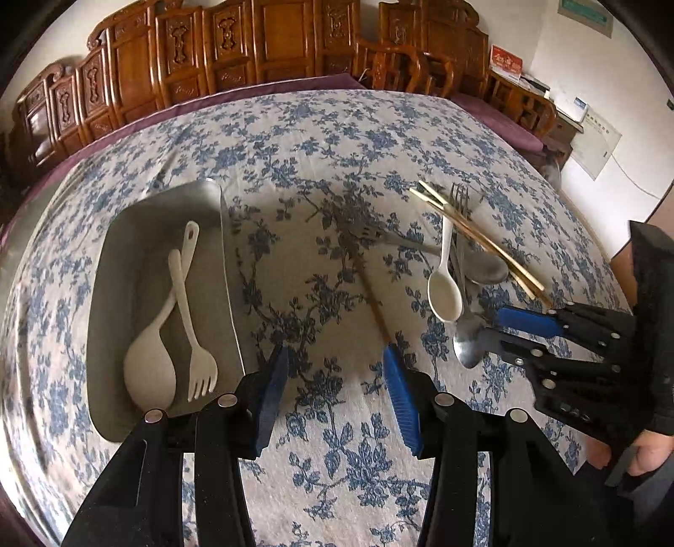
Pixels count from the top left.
Tell me the distance between the camera and point (119, 297). Measure in centimeters.
Answer: 16.8 centimeters
What is the depth value of point (316, 241), in centimeters?
Answer: 23.7 centimeters
How far does the camera sit from point (398, 114), in centimeters?
Answer: 42.6 centimeters
What's the depth to point (442, 384), in centimeters?
Answer: 17.5 centimeters
Tell me which of point (397, 258) and point (453, 303) sits nearer to the lens.
Answer: point (453, 303)
Estimate the true distance between point (442, 384) and point (398, 114). Measure in centimeters.
Answer: 49.2 centimeters
camera to point (508, 293) distance pls
Measure in centimeters.
Answer: 22.2 centimeters
Report the point-to-point distance between point (397, 258) and point (119, 297). Measure in centimeters.
Answer: 25.6 centimeters
